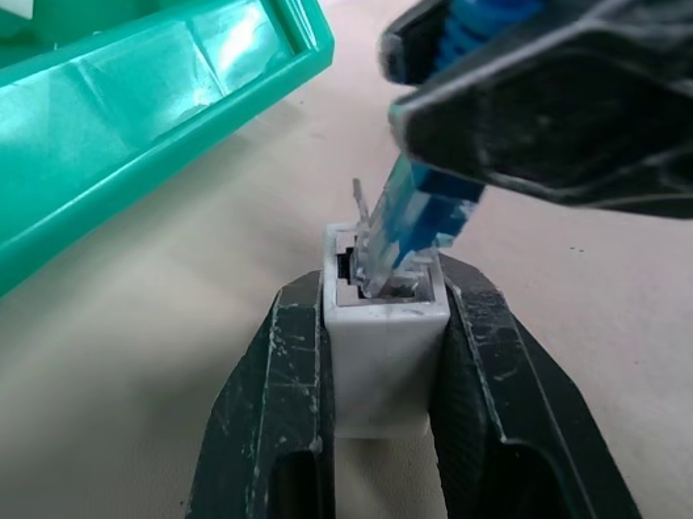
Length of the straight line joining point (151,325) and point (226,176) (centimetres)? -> ~4.8 cm
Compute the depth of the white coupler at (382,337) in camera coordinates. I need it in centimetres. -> Looks like 7.2 cm.
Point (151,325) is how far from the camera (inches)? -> That's 3.9 in.
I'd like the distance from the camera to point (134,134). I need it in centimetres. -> Roughly 8.7 cm from the viewpoint.
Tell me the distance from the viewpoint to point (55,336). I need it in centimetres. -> Maybe 9.4 cm.
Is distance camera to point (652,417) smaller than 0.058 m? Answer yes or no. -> No
